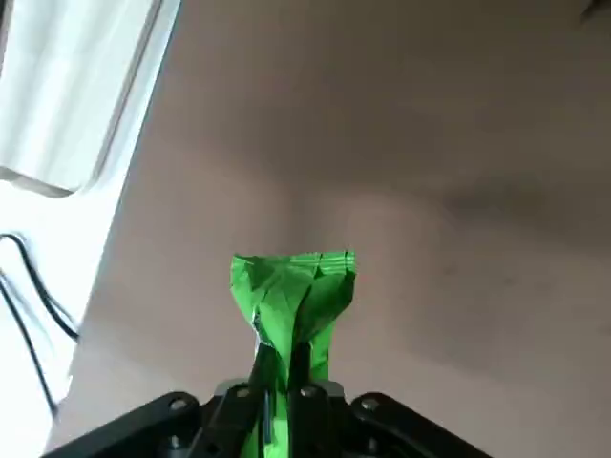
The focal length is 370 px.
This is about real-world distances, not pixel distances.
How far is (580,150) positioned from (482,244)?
8.4cm

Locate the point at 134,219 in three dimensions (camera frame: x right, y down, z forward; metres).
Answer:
(-0.141, -0.009, 0.301)

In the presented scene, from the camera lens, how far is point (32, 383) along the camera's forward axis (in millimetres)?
312

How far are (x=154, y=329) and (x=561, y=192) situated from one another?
0.301 metres

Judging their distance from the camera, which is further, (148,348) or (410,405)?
(148,348)

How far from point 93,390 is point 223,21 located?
31.7 centimetres

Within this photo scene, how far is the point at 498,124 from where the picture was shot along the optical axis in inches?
9.55

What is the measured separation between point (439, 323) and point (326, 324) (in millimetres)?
128

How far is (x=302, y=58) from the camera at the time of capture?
28.1cm

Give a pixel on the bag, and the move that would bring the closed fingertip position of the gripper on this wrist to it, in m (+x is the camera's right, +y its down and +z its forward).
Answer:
[293,295], offset (0.004, -0.031, -0.018)

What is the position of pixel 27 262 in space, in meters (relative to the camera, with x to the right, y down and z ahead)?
(-0.248, 0.029, 0.325)

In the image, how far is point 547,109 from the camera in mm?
237

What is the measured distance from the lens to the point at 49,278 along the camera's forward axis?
319mm

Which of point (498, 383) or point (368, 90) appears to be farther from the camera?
point (368, 90)

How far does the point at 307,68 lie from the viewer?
0.916 ft

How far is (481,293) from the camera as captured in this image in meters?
0.234

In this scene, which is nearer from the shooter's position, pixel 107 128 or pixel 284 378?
pixel 284 378

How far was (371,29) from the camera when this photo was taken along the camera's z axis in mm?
271
